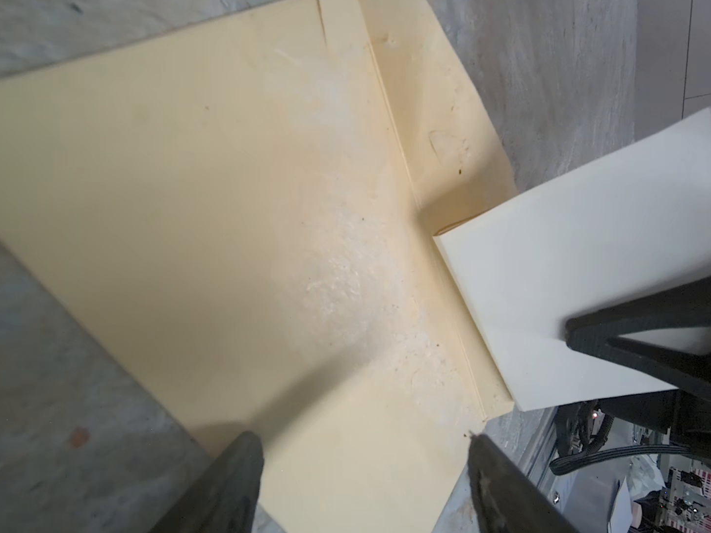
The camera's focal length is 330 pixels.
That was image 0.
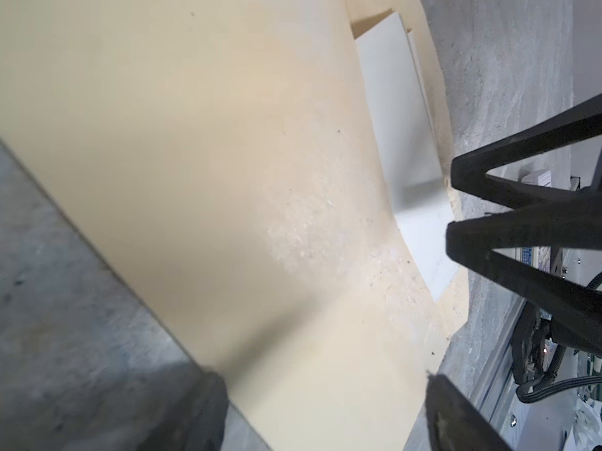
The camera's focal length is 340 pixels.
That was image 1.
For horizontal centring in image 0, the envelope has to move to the right.
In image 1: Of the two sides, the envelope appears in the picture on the left.
